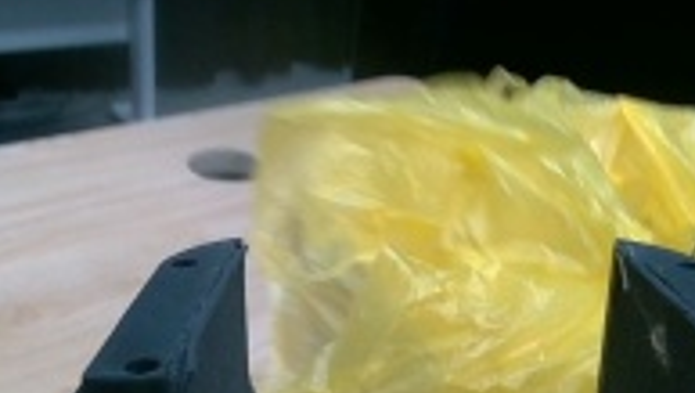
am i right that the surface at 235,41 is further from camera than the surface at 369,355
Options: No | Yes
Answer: Yes
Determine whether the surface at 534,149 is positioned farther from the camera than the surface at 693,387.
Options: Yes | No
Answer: Yes
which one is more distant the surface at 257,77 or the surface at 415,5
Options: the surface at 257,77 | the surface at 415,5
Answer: the surface at 257,77
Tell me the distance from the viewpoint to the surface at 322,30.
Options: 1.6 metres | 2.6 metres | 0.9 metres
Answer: 2.6 metres
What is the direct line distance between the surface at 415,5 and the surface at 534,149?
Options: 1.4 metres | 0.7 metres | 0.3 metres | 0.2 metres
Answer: 1.4 metres
